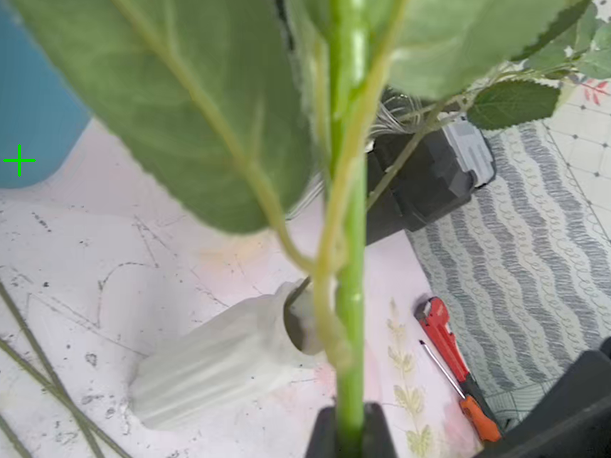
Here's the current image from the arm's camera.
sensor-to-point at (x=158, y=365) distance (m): 0.383
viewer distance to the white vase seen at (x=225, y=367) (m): 0.324
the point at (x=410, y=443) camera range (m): 0.608
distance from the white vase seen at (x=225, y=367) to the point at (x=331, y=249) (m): 0.268
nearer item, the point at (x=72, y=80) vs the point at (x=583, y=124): point at (x=72, y=80)
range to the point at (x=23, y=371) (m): 0.367
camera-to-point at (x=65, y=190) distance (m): 0.431
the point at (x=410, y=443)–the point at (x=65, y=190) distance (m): 0.466
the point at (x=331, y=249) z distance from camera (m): 0.072
